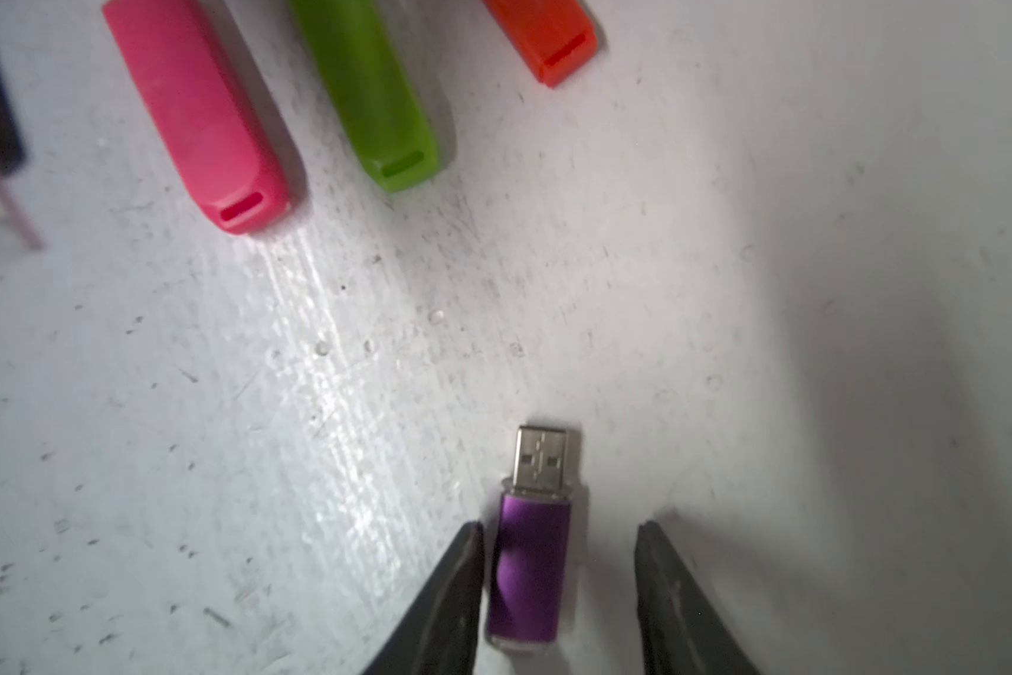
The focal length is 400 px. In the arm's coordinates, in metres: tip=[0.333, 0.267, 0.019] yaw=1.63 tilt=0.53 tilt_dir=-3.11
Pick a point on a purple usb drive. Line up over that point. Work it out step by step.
Purple usb drive: pixel (529, 555)
Where the gripper would land: (561, 544)
Offset right in the image ≈ -0.008 m
Offset up in the image ≈ -0.002 m
Image right, in the arm's axes = (cos(yaw), sin(yaw)) = (cos(1.63), sin(1.63)) = (-0.059, 0.998)
Image up, in the arm's axes = (-sin(yaw), cos(yaw)) = (-0.998, -0.059)
Move = offset right * image right + offset up * image up = -0.008 * (-0.059, 0.998) + (-0.002) * (-0.998, -0.059) = (0.002, -0.008) m
New position = tip + move = (0.333, 0.267) + (0.002, -0.008) = (0.335, 0.259) m
Distance to move = sqrt(0.002^2 + (-0.008)^2) = 0.008 m
Lined up before the move (within 0.02 m)? 0.008 < 0.02, so yes
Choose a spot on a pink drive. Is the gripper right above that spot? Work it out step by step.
Pink drive: pixel (195, 97)
Where the gripper would land: (561, 544)
Offset right in the image ≈ -0.086 m
Offset up in the image ≈ 0.095 m
Image right, in the arm's axes = (cos(yaw), sin(yaw)) = (cos(1.63), sin(1.63)) = (-0.059, 0.998)
Image up, in the arm's axes = (-sin(yaw), cos(yaw)) = (-0.998, -0.059)
Move = offset right * image right + offset up * image up = -0.086 * (-0.059, 0.998) + 0.095 * (-0.998, -0.059) = (-0.090, -0.091) m
New position = tip + move = (0.333, 0.267) + (-0.090, -0.091) = (0.243, 0.176) m
Distance to move = sqrt((-0.090)^2 + (-0.091)^2) = 0.128 m
Lined up (within 0.02 m)? 0.128 >= 0.02, so no
